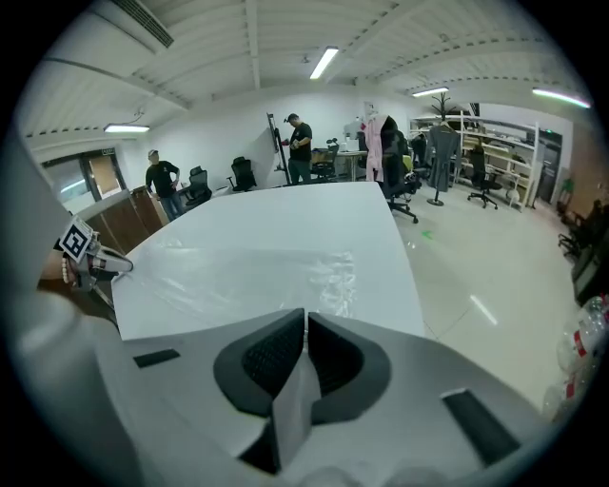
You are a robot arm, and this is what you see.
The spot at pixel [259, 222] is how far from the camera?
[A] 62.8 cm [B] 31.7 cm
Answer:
[B]
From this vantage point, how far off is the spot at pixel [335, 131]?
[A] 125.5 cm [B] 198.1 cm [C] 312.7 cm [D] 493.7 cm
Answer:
[C]
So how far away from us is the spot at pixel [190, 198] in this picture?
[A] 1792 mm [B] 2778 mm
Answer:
[B]
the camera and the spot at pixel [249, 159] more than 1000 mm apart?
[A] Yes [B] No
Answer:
[A]
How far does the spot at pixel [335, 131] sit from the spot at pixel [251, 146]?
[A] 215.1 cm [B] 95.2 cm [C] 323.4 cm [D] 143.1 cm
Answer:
[A]
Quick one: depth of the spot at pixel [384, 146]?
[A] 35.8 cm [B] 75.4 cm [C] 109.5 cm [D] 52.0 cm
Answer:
[C]
